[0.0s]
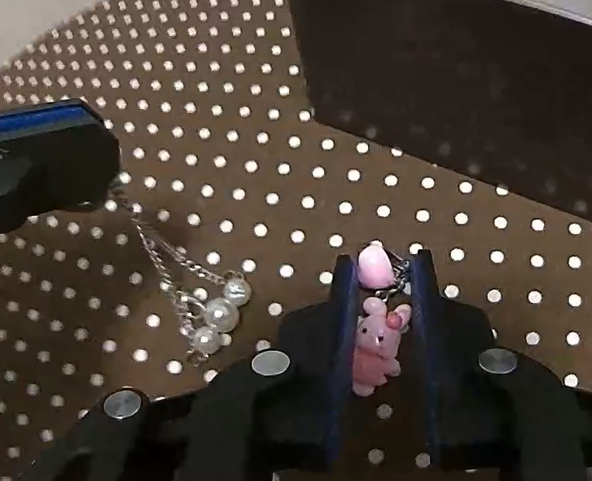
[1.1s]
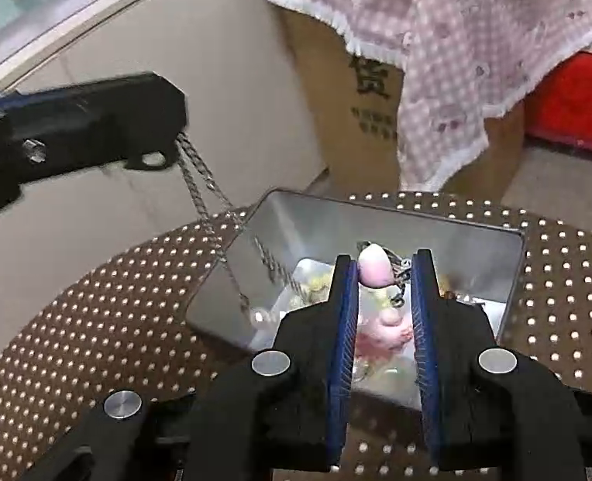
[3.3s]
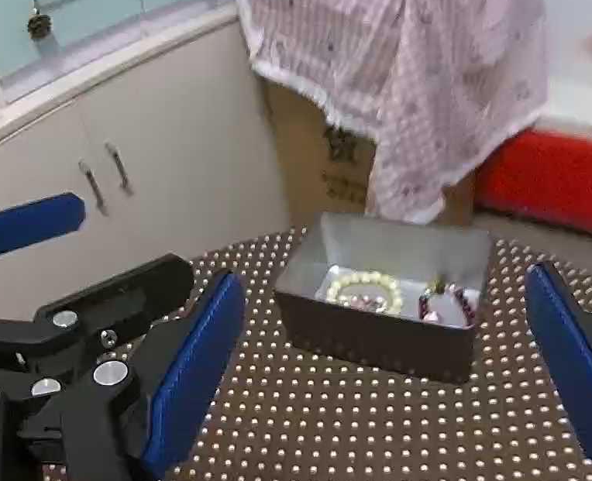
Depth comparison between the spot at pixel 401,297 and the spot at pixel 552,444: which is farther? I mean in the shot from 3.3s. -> spot at pixel 401,297
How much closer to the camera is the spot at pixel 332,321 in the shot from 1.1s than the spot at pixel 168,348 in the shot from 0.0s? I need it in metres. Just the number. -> 0.039
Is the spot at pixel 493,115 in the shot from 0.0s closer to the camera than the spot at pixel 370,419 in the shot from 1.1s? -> Yep.
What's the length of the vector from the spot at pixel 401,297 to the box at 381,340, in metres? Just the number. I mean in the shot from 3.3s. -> 0.077
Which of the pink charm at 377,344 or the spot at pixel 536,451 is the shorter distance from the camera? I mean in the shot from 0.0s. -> spot at pixel 536,451
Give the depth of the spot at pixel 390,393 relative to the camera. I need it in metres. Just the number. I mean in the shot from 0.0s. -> 0.119
